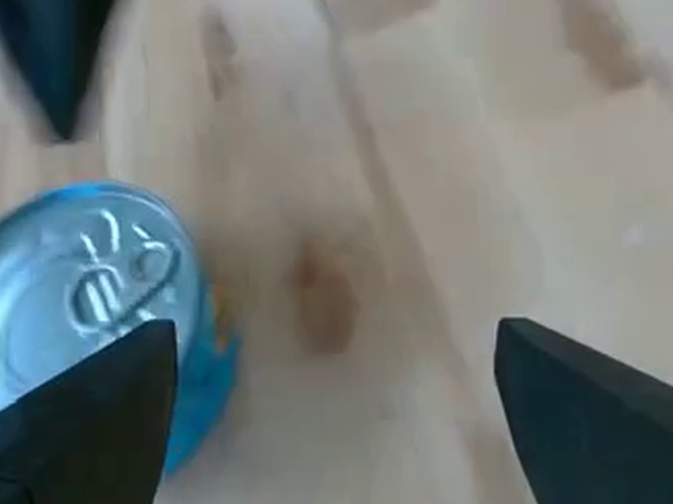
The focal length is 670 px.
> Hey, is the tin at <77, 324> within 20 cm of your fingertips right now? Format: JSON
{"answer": true}
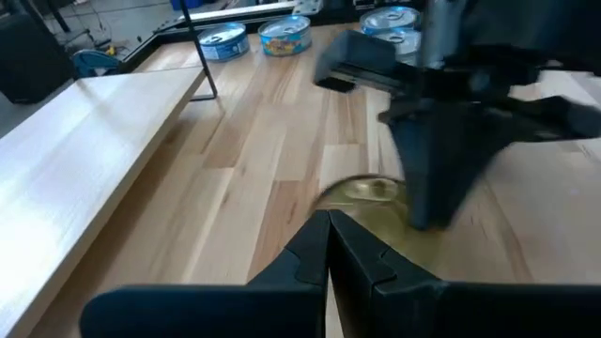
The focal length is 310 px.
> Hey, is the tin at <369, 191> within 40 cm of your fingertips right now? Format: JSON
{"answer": true}
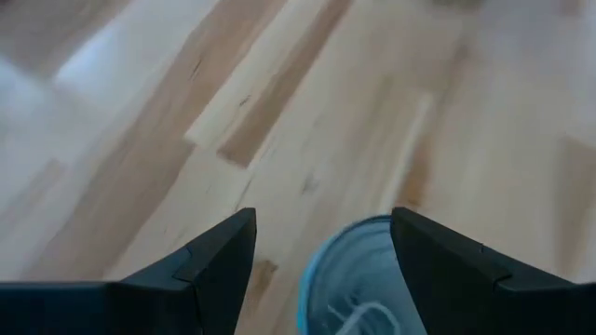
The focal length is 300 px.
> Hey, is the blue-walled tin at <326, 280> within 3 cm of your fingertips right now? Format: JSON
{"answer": false}
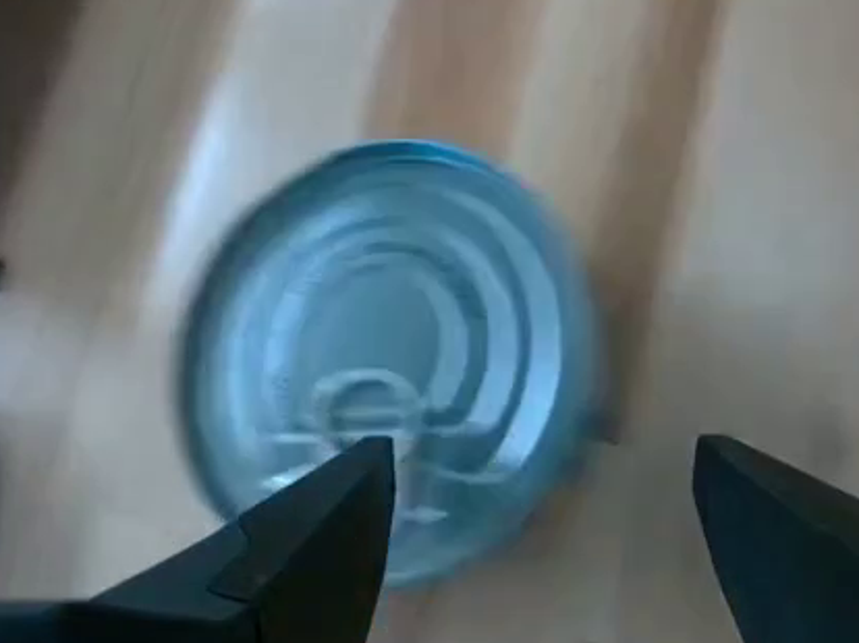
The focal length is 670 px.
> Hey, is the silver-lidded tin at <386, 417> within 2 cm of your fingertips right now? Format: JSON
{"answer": false}
